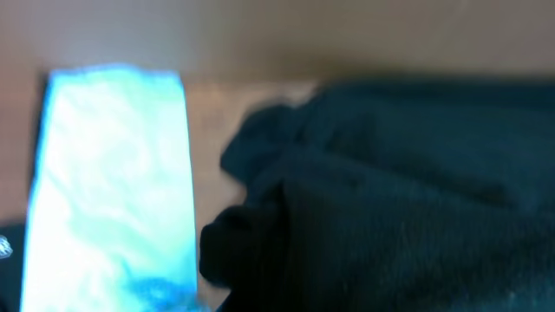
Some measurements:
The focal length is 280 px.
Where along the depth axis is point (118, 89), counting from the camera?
Approximately 17.6 inches.
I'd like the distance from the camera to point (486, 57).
Maybe 16.4 inches.
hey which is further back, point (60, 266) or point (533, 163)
The more distant is point (533, 163).
